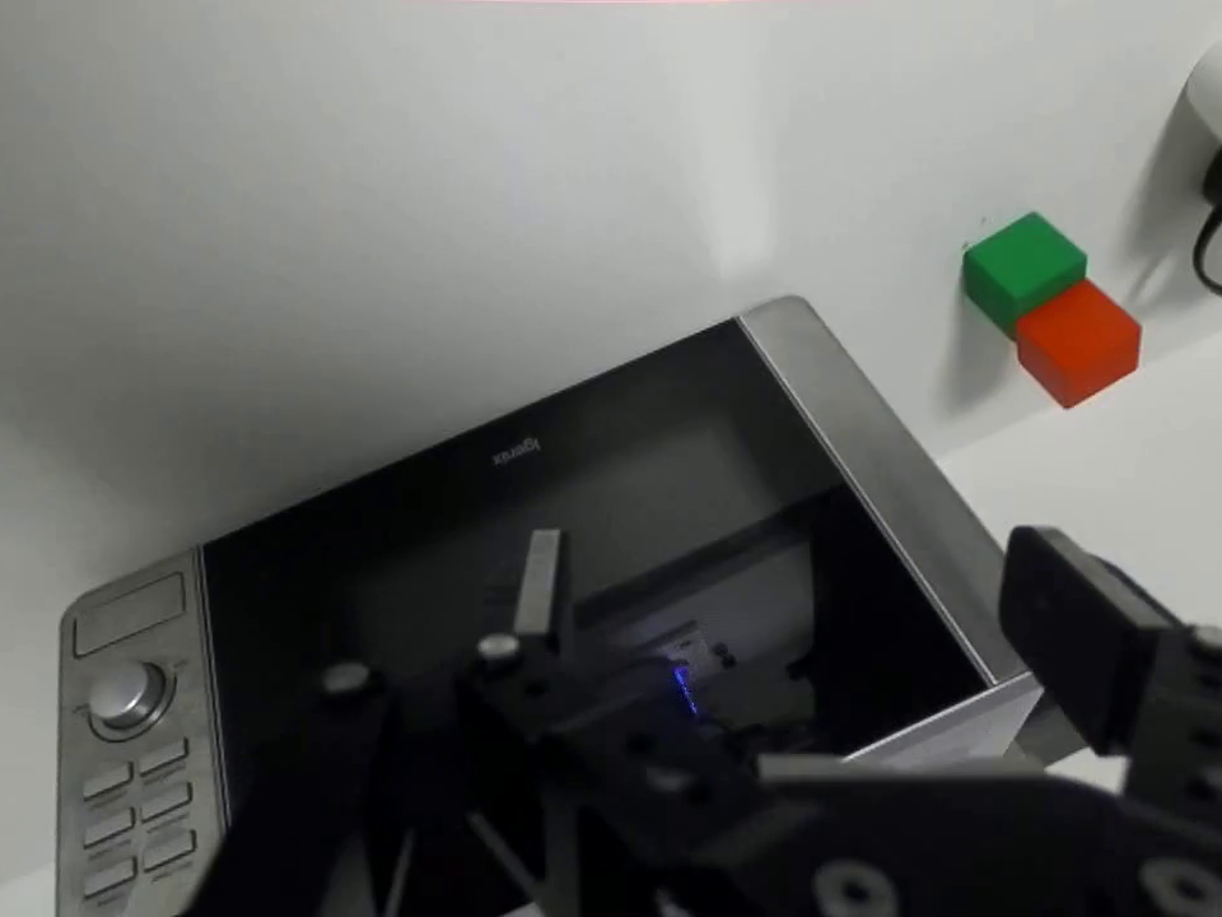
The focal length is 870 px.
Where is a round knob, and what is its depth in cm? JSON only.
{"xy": [125, 692], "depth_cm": 41.4}
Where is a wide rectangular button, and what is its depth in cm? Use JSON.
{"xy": [176, 848], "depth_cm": 37.7}
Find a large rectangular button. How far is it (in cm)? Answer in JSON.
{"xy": [176, 797], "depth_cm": 39.0}
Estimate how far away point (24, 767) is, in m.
0.587
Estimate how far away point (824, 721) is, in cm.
36.2
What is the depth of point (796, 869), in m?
0.073
